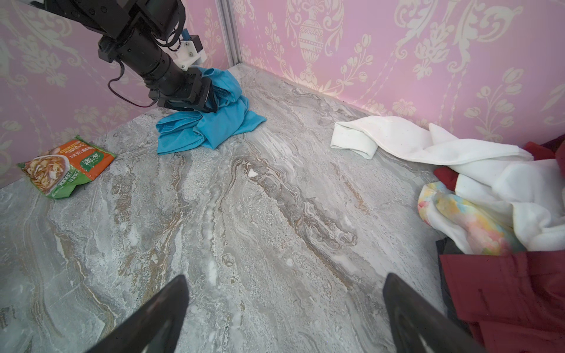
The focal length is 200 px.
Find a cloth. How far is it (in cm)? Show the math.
Pixel: (187, 130)
Endpoints: (157, 150), (240, 88)
Apparent span = √((240 − 157)² + (150 − 88)²) = 104 px
True span ≈ 22.8 cm
Depth = focal length × true span / apparent span = 200 × 22.8 / 104 = 43.8 cm
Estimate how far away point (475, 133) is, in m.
0.41
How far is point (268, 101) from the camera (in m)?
0.56
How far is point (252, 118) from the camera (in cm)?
49.9
